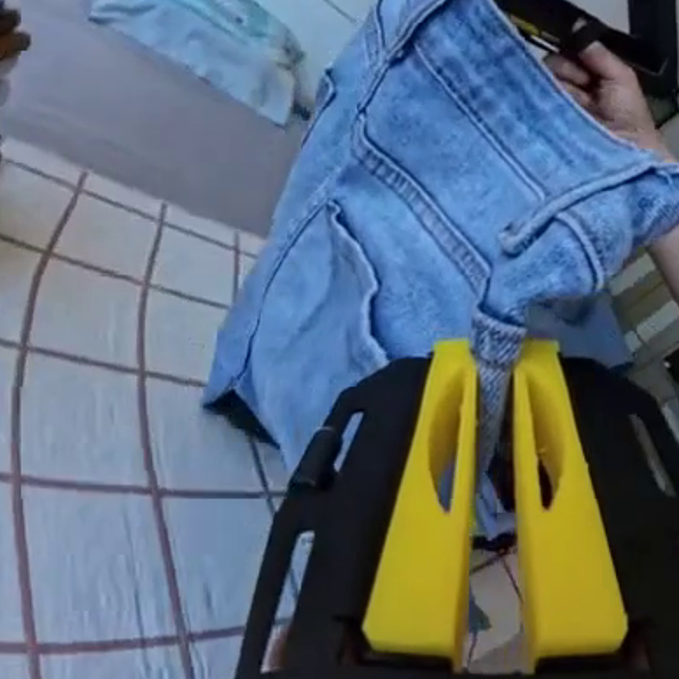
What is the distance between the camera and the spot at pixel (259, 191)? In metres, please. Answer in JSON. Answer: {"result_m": 1.63}
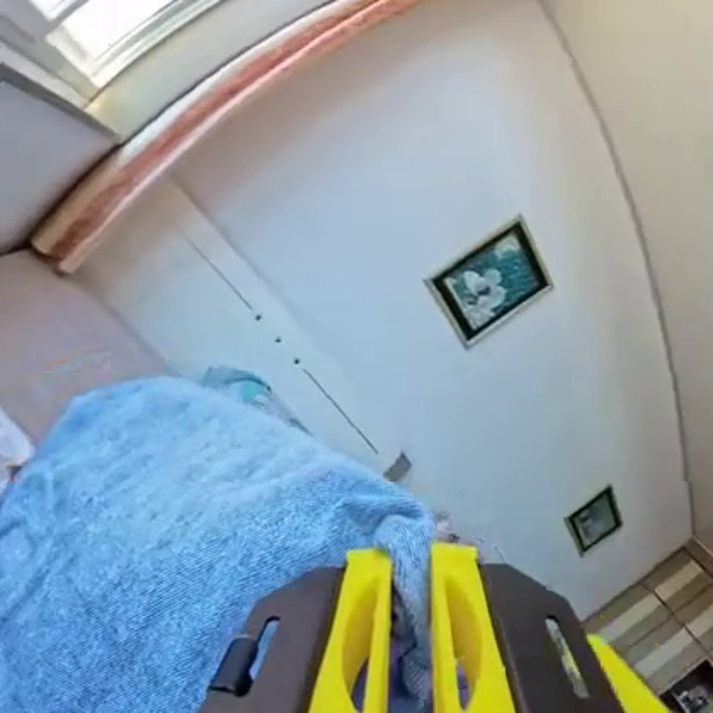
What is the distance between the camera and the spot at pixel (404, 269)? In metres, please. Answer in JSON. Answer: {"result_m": 2.79}
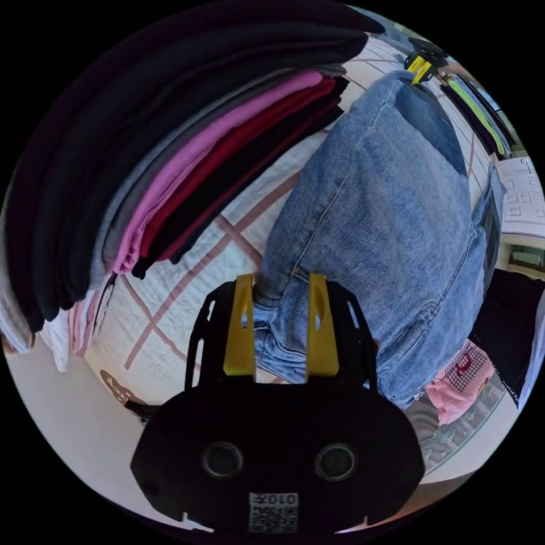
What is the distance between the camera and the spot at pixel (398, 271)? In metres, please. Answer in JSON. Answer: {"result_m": 0.19}
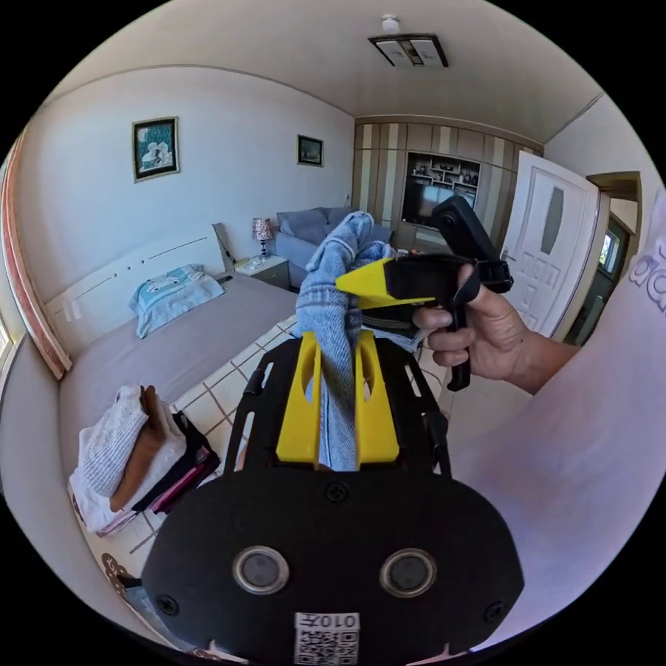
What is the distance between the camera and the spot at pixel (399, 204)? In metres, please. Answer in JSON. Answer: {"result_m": 3.99}
